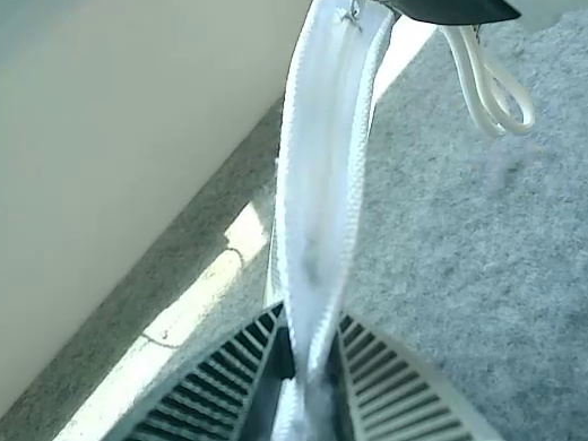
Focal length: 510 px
Q1. How far is point 580,232 from me, looking through this camera? Reply in plain English.
A1. It's 10.4 in away.

Q2. camera to point 494,150 longer than camera to point 270,77?
A2. no

Q3. What's the distance from my viewpoint to point 545,171? Reply in plain English.
A3. The depth is 12.0 in.

Q4. How much distance separates the camera from point 7,66? Reply in plain English.
A4. Its depth is about 16.5 in.

Q5. ok so point 120,207 and point 433,162, which one is further away from the camera in this shot
Reply in plain English.
A5. Point 120,207.

Q6. From point 270,77, how far is point 580,232? Reply in plain English.
A6. The distance is about 15.0 in.

Q7. In the actual world, point 7,66 is how far from point 120,207? Reply in plain English.
A7. Just about 5.9 in.

